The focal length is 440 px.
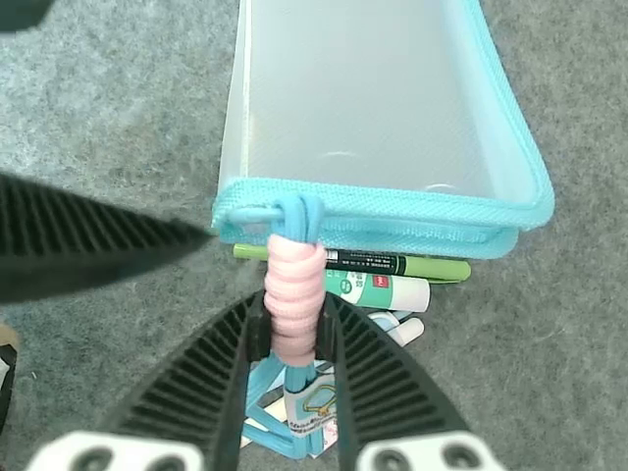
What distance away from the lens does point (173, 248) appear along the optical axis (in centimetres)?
11.3

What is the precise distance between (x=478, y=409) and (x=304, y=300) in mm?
204

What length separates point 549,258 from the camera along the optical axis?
283 millimetres

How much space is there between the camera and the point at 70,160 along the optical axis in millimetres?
263

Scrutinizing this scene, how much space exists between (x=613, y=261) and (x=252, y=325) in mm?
269

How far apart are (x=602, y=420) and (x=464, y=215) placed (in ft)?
0.699

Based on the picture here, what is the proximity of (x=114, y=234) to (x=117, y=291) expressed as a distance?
0.576 ft

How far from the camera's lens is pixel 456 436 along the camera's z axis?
0.254ft

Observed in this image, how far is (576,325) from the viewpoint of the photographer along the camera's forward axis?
11.13 inches

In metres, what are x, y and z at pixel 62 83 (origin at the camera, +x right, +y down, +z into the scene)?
(-0.146, -0.087, 0.265)

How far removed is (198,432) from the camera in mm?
82

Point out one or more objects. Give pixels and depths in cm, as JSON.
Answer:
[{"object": "pink coil", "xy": [292, 293], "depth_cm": 12.4}]

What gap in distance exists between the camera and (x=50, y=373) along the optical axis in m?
0.258

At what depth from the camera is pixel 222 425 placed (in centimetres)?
8.5

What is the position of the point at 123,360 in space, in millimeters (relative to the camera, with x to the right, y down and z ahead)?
(-108, 76, 261)
